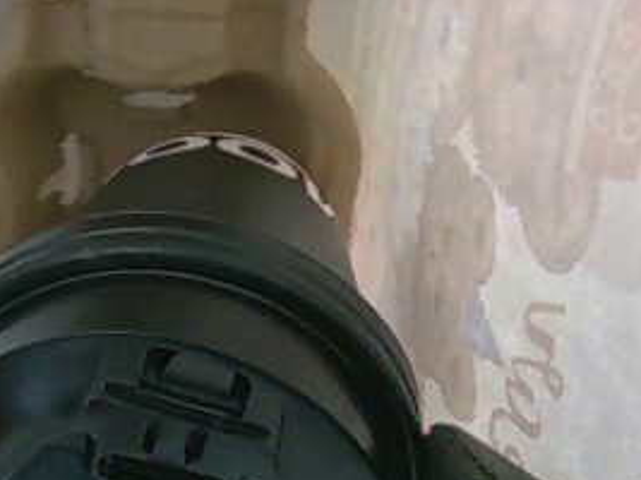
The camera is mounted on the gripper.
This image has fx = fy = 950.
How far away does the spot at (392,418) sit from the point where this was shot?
About 0.141 m.
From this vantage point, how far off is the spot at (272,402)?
About 0.126 m.
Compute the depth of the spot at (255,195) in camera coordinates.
About 0.172 m.
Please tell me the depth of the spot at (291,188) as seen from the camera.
About 0.193 m.
